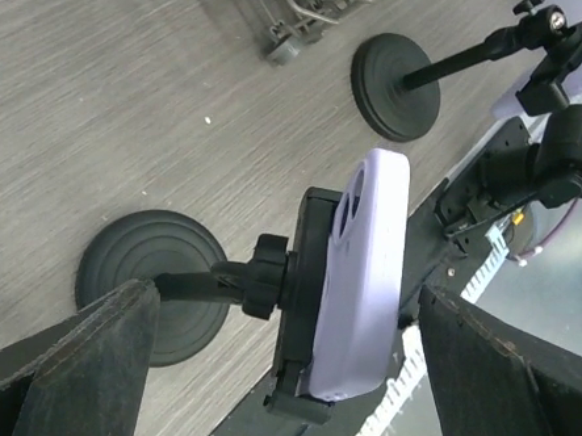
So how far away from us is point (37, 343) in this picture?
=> Roughly 0.091 m.
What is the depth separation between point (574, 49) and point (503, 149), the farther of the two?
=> Roughly 0.235 m.
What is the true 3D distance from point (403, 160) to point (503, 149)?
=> Roughly 0.510 m.
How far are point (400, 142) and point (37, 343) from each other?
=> Roughly 0.474 m.
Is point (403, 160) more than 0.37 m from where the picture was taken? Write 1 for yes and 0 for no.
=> 0
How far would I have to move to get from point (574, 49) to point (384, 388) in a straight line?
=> Roughly 0.325 m.
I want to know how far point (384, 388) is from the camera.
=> Roughly 0.477 m.
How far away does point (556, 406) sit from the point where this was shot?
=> Roughly 0.063 m.
